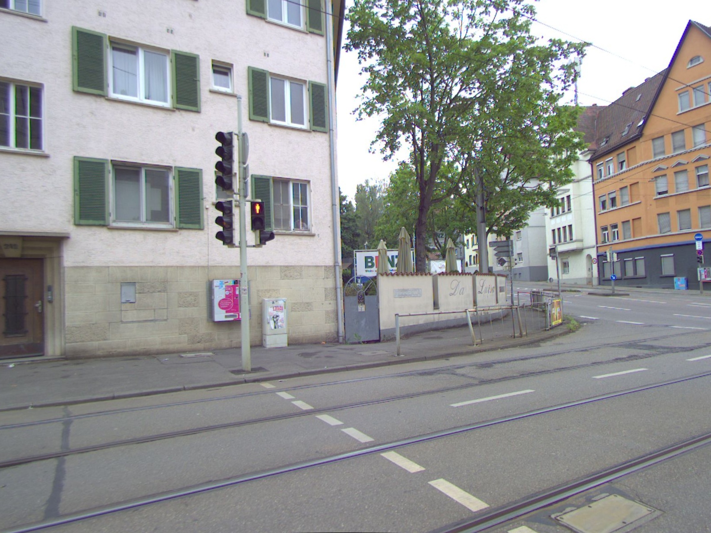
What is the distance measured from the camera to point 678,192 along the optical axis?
38.5 meters

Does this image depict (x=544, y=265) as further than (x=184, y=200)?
Yes

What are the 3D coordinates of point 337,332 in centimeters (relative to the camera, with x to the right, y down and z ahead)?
(-55, 187, 1289)

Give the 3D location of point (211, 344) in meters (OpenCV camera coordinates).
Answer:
(-3.70, 1.92, 11.15)

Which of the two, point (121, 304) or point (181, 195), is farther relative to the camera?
point (181, 195)

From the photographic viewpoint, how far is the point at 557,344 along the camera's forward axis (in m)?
10.9

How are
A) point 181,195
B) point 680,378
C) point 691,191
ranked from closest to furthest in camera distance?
point 680,378 < point 181,195 < point 691,191

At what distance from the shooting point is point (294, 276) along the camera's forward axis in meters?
12.4

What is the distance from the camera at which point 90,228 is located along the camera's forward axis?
9.93 m

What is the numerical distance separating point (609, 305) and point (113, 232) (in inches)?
876

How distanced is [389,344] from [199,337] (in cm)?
482

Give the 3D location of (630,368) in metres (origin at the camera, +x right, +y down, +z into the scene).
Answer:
(4.67, 1.68, 7.50)

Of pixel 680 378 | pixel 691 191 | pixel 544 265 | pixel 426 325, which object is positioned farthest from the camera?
pixel 544 265

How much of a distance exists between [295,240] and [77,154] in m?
5.57

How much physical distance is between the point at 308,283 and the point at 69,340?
19.5 ft

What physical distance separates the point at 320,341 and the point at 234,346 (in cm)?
242

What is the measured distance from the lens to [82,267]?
981 cm

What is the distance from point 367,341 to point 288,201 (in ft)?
14.6

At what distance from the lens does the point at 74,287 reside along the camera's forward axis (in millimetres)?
9682

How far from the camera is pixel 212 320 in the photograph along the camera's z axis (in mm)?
11191

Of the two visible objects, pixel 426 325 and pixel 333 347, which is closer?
pixel 333 347

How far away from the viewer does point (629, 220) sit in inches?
1700

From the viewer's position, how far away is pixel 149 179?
10745 mm
